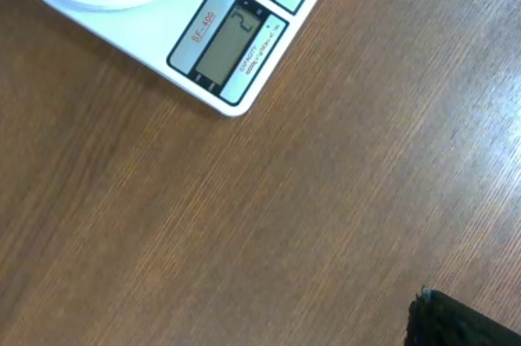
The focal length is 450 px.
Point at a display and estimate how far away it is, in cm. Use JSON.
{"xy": [241, 25], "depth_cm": 29.6}
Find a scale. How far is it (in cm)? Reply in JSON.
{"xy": [201, 11], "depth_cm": 29.4}
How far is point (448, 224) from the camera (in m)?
0.300
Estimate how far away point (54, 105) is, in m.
0.314
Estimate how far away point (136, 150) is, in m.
0.310
